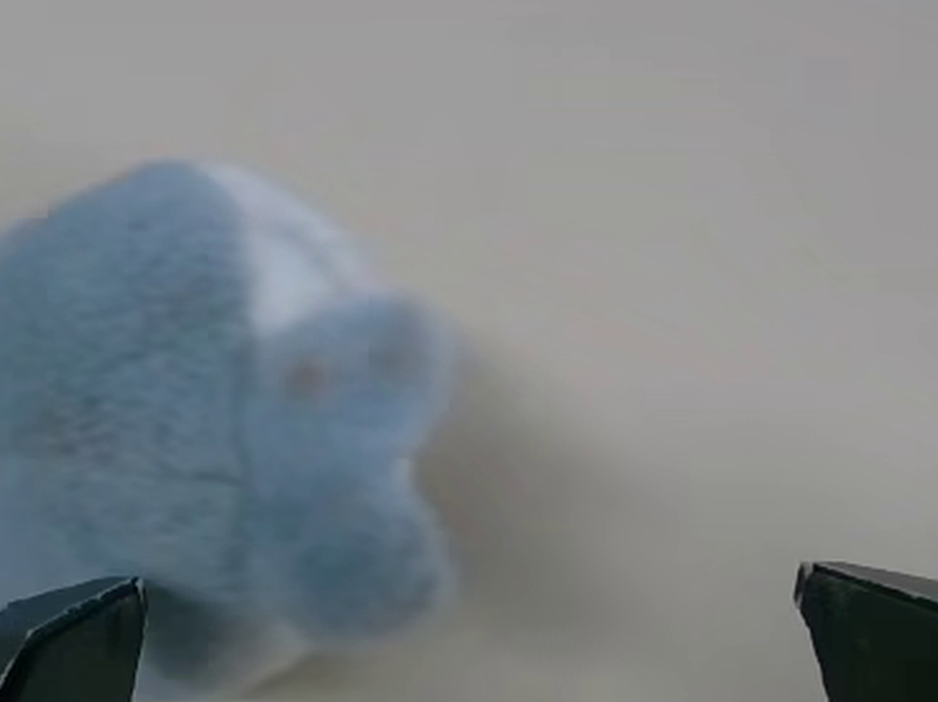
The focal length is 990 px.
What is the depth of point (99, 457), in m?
0.11
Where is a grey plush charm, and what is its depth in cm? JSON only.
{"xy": [171, 387], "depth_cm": 10.5}
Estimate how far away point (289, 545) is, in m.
0.10
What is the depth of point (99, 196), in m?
0.11
